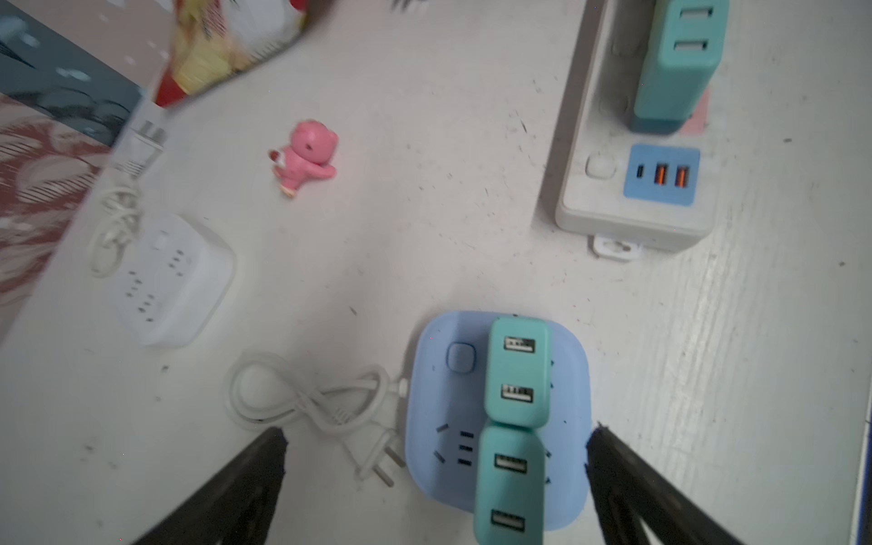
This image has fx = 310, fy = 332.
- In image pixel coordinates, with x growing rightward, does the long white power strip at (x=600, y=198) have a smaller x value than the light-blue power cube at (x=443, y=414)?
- No
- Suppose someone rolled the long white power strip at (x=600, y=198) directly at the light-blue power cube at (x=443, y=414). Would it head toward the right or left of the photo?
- Left
